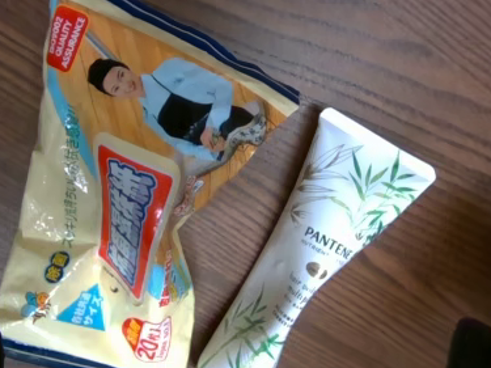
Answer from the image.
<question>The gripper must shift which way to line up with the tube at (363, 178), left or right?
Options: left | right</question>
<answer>right</answer>
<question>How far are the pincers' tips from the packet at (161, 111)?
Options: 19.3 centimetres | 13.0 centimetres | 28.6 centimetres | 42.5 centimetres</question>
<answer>13.0 centimetres</answer>
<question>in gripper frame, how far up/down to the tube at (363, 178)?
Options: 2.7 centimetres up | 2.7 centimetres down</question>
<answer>2.7 centimetres down</answer>
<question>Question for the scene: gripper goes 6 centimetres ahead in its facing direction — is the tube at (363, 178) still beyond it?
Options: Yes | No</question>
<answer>Yes</answer>
